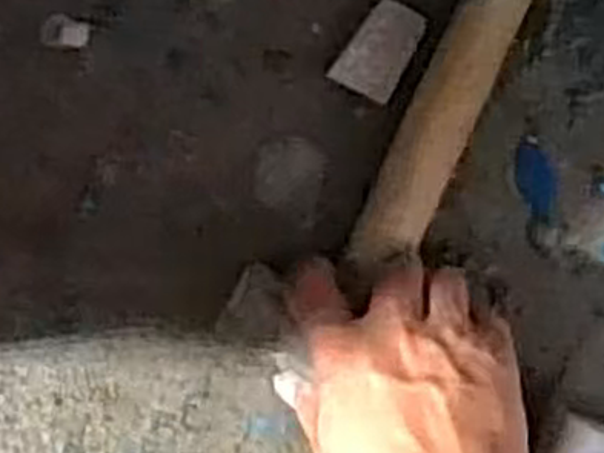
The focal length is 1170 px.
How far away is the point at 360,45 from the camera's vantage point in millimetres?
559

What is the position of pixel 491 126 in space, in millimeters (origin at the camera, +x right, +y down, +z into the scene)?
(91, -48, 567)

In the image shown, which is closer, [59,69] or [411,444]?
[411,444]

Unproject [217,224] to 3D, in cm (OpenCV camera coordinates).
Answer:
(-4.1, -0.1, 56.3)

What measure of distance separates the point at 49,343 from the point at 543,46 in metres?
0.28

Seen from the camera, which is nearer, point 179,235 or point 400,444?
point 400,444

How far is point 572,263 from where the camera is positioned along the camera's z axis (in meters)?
0.57

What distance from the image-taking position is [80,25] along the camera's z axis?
558mm

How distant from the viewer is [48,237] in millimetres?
558

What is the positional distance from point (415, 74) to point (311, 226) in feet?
0.29

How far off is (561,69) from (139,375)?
0.25 meters

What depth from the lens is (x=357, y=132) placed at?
561mm

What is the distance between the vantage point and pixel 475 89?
544 millimetres

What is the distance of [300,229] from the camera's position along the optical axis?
563 millimetres

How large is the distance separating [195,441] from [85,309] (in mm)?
83

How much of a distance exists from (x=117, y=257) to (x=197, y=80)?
0.09m

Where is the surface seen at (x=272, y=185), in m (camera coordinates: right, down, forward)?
(-0.014, -0.020, 0.562)

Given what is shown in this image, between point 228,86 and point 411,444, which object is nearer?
point 411,444

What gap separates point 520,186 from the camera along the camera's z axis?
569mm

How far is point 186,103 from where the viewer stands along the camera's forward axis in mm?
559

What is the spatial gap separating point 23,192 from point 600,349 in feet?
0.95
